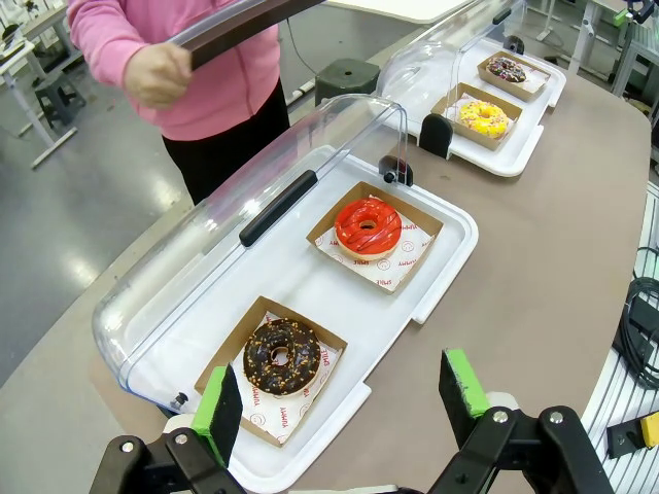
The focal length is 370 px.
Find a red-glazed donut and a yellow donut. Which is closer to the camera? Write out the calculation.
Red-glazed donut: pixel (367, 225), depth ≈ 51.2 cm
Yellow donut: pixel (484, 117), depth ≈ 61.2 cm
Comparison: 51.2 < 61.2
Answer: red-glazed donut
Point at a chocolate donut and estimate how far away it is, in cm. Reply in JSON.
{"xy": [273, 378], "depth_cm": 40.4}
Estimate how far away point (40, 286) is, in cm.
167.3
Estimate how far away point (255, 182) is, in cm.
36.6
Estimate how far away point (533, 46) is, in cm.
243.6
